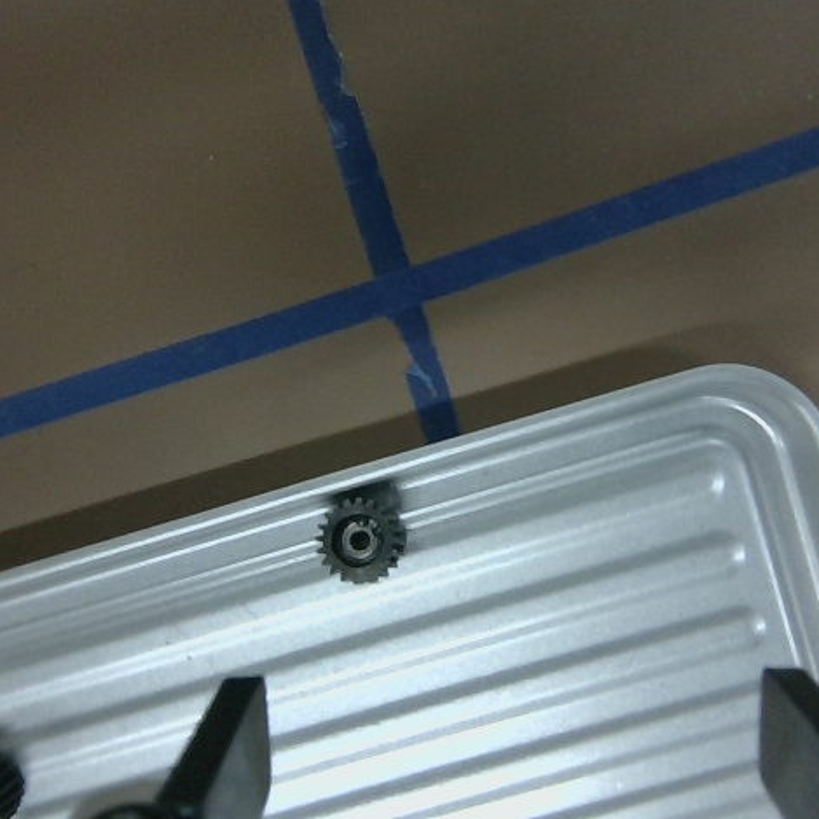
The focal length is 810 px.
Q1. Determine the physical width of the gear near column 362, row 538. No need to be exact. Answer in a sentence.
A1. I'd say 0.02 meters.

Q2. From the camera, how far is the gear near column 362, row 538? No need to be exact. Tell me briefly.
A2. Approximately 0.21 meters.

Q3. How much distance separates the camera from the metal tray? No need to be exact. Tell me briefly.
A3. 0.21 meters.

